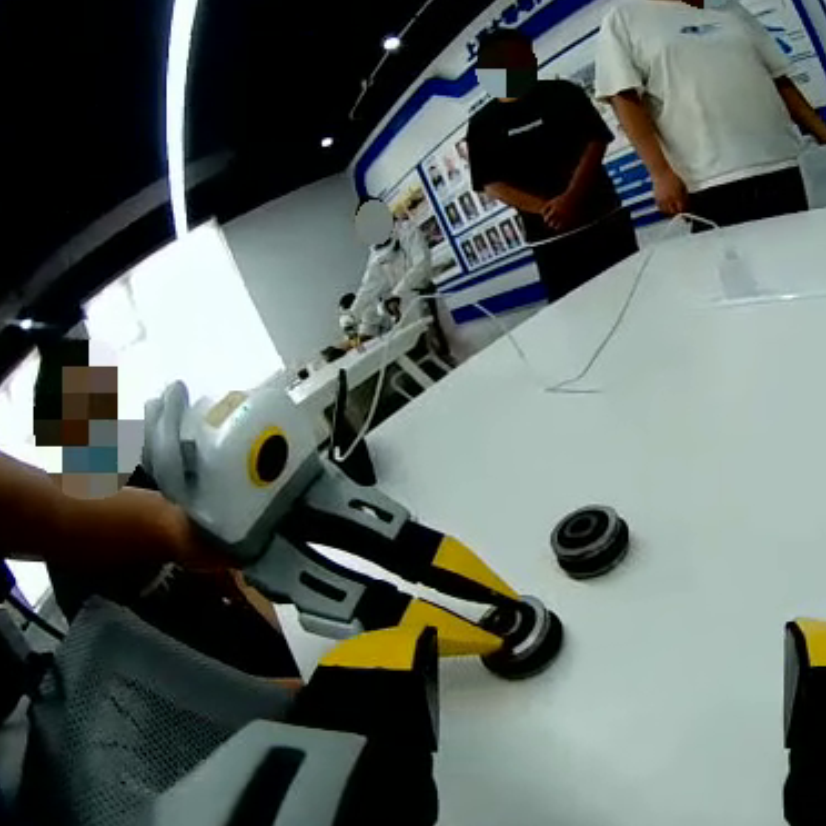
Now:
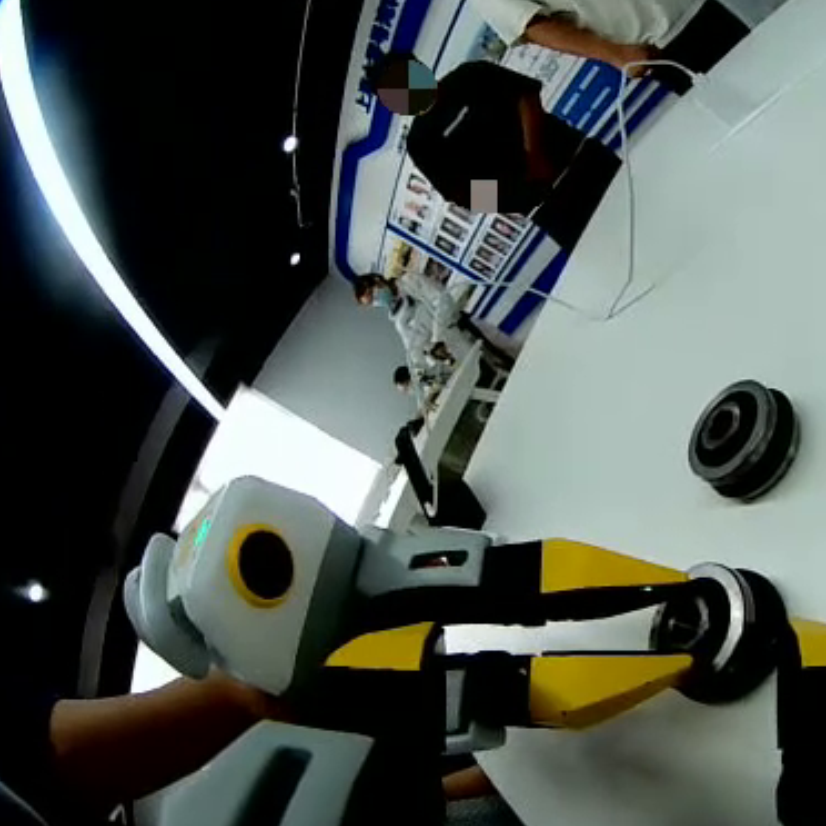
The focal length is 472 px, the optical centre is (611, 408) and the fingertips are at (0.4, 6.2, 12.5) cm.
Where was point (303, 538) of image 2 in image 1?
[296, 451]
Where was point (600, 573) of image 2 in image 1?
[470, 570]
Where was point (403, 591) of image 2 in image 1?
[337, 517]
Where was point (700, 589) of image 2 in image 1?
[522, 608]
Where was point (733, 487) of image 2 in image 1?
[568, 564]
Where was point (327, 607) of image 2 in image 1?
[284, 501]
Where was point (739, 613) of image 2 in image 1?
[537, 631]
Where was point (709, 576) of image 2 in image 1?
[530, 604]
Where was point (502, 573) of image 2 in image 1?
[409, 540]
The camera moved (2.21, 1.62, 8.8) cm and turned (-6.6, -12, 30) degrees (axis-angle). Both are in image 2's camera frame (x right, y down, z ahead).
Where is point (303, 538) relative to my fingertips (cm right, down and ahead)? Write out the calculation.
Same point in image 1: (296, 451)
Lens distortion: noticeable, but triangulation still works here
Corrected for the turn = (296, 451) rotated by (6.6, 12, -30) degrees = (465, 508)
Shift in x = 465 − 303 = 162 px
Pixels from centre = 465 − 611 = -146 px
Depth = (focal length × move right − pixels from centre × move ahead) / shift = (472 × 2.21 − (-146) × 8.8) / 162 = (1043.12 − (-1284.8)) / 162 = 2327.92 / 162 = 14.4 cm
Right of the camera ≈ -11.5 cm
Down from the camera ≈ 4.8 cm
From the fingertips = (right, down, depth) − fingertips = (-11.5, 4.8, 14.4) − (0.4, 6.2, 12.5) = (-11.9, -1.4, 1.9) cm
Would closing now pinch that exact spot? no
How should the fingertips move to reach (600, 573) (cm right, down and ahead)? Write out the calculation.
Same point in image 1: (470, 570)
Lens distortion: too large to triangulate
Estimated depth ≈ 13.7 cm
Right of the camera ≈ -0.3 cm
Down from the camera ≈ 5.0 cm
From the fingertips = (right, down, depth) − fingertips = (-0.3, 5.0, 13.7) − (0.4, 6.2, 12.5) = (-0.7, -1.2, 1.2) cm
Would closing now pinch that exact spot? maybe
